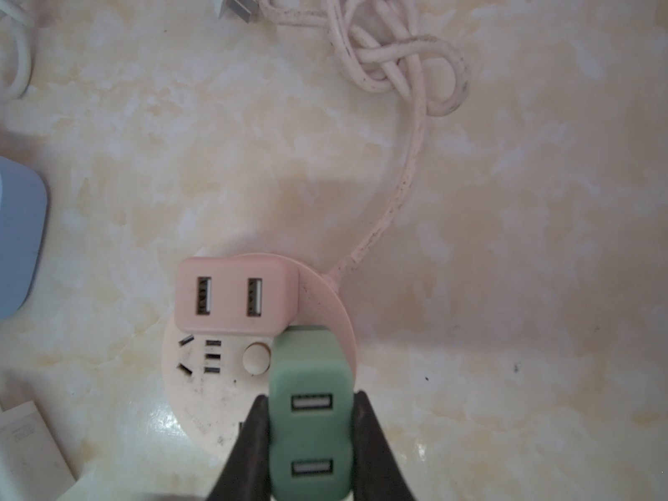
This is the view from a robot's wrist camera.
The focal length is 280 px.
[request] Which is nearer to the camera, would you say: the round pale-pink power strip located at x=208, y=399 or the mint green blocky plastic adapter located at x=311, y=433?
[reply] The mint green blocky plastic adapter
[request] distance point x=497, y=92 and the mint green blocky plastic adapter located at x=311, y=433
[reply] 20.1 cm
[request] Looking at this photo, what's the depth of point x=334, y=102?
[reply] 17.7 cm
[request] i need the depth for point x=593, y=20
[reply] 18.6 cm
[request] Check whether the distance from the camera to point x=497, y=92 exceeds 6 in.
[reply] Yes
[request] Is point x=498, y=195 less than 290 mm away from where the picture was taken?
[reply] Yes
